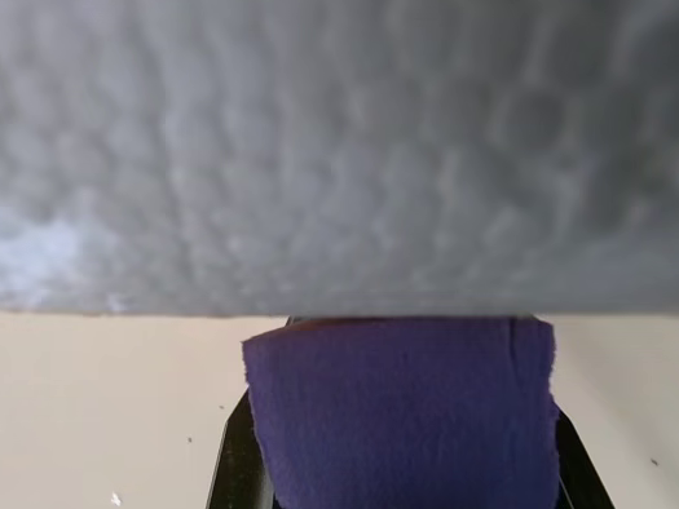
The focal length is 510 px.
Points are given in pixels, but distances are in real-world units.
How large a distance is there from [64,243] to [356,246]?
0.03 metres

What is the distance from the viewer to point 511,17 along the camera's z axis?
0.04 metres

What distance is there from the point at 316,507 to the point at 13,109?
5.2cm

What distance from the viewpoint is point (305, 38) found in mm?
40

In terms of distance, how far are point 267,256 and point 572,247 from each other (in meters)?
0.03

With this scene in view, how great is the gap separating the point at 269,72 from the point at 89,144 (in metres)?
0.02

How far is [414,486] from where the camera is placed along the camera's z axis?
0.06m

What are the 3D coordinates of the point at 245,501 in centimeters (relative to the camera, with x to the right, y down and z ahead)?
(-1.2, 3.0, 6.1)

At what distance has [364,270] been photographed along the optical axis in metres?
0.05

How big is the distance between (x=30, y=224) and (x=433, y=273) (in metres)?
0.04

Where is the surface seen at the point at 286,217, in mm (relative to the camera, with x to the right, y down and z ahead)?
(-5, -3, 47)

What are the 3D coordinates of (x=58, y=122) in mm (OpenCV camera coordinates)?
(-23, -11, 42)

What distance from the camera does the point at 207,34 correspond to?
0.131ft

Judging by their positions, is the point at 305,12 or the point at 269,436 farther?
the point at 269,436

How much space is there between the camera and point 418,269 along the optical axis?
51 millimetres

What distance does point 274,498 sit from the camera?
6.2 centimetres

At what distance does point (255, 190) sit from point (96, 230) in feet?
0.05

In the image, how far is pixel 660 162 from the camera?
0.04 m

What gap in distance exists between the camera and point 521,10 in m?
0.04

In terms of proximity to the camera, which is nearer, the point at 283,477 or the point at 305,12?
the point at 305,12
